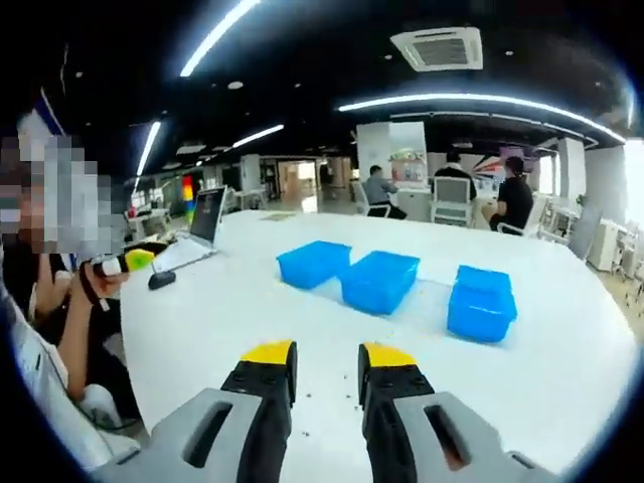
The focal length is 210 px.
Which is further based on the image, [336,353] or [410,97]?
[410,97]

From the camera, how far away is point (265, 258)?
0.675 m

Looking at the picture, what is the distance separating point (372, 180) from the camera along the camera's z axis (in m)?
2.944

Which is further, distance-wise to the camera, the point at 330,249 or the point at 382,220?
the point at 382,220

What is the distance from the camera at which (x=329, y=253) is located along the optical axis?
606 mm

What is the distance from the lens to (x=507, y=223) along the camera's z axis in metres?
1.459

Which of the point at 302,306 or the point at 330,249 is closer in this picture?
the point at 302,306

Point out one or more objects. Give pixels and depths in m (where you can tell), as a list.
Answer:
- laptop [207, 216]: 0.786 m
- dark mouse [160, 279]: 0.478 m
- table [565, 372]

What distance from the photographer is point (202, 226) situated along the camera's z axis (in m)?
0.804

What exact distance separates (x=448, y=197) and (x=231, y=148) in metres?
4.786

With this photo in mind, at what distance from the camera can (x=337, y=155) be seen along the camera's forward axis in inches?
178.62

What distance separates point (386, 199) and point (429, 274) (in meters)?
2.540

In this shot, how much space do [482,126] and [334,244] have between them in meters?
5.625

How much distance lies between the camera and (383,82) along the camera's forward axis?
100.74 inches

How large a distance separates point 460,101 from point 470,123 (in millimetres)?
1235

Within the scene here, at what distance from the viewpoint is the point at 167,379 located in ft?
0.657

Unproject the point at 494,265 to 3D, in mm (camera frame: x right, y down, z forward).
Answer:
(494, 64, 481)

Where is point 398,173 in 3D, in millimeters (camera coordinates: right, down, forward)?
(1361, -1315, 3700)
